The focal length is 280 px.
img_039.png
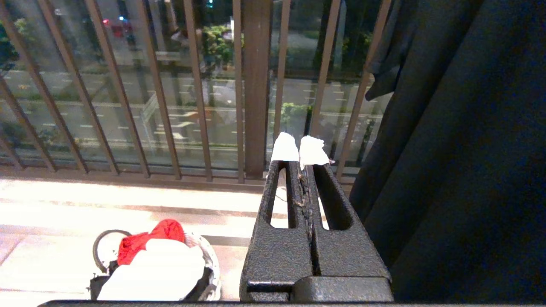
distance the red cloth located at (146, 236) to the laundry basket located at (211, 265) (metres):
0.227
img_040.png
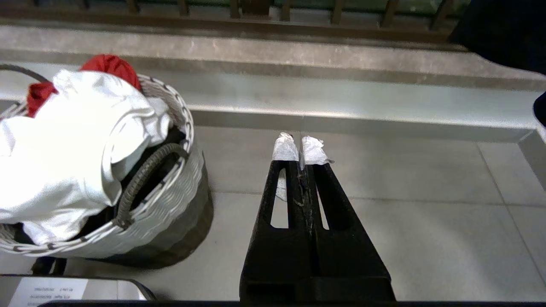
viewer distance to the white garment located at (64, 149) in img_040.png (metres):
0.354
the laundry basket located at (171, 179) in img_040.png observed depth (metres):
0.427
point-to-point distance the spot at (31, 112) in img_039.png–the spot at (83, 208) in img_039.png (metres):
0.416
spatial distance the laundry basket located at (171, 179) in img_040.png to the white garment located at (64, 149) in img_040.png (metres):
0.139
